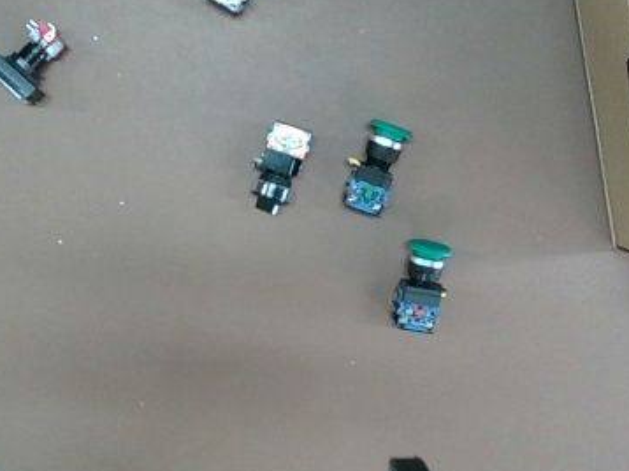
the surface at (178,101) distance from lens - 59 cm.
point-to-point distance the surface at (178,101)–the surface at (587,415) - 48 cm.
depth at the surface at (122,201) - 60 cm.
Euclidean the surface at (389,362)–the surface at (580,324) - 18 cm.
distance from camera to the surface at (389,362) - 64 cm.
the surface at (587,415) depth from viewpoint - 67 cm.
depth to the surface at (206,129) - 59 cm.
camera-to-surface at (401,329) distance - 64 cm.
